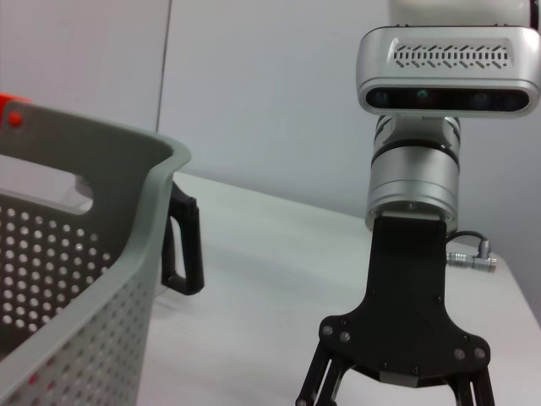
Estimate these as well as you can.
Estimate the real-world distance between the bin wall near (85, 255) and the spot at pixel (434, 382). (Unit: cm) Roughly is fine. Leave out the unit.

22

From where the camera stands, is the bin wall near (85, 255) or the spot at pixel (330, 160) closer?

bin wall near (85, 255)

Which object has the greater depth, the spot at pixel (434, 382) or the spot at pixel (35, 259)?

spot at pixel (35, 259)

How far from the camera would you say the spot at pixel (352, 19) is? (Unit: cm) Roughly is fine. Leave out the unit.

75

Depth to the spot at pixel (351, 283), please. (Unit: cm) Roughly is fine. Leave out the unit.

60

The spot at pixel (498, 344) is less than 24 centimeters from camera, true?

no

Estimate the camera's range to the spot at pixel (295, 221). (Unit: cm) Roughly is fine. Leave out the unit.

75

